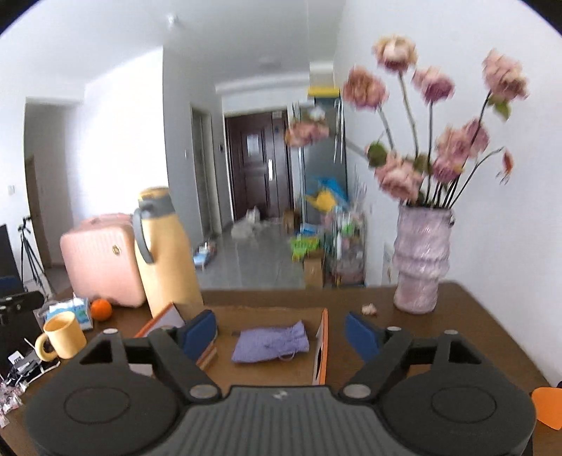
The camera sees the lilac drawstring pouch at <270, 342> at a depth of 0.44 m.
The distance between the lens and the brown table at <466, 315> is 0.49 m.
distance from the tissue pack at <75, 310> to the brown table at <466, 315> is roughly 0.97 m
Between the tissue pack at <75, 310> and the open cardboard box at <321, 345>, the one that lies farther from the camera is the tissue pack.
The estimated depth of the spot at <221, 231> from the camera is 4.35 m.
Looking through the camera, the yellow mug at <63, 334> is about 0.41 m away.
